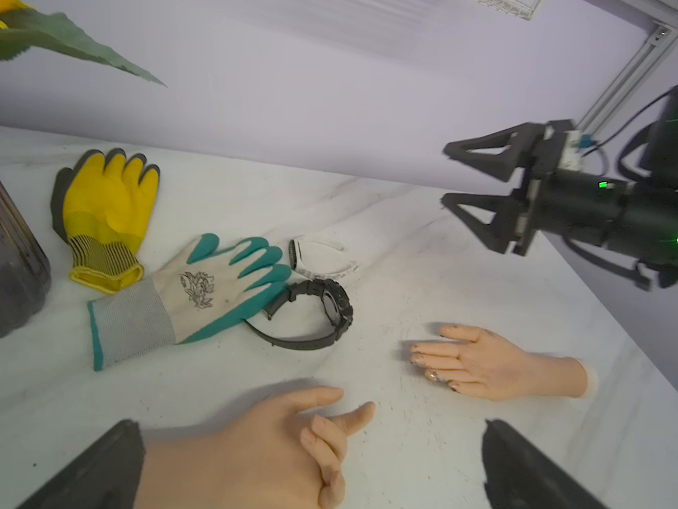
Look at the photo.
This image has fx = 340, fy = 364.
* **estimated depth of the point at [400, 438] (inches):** 14.3
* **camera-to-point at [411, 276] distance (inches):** 21.2
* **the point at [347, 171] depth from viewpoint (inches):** 27.4
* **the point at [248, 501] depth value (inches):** 10.1
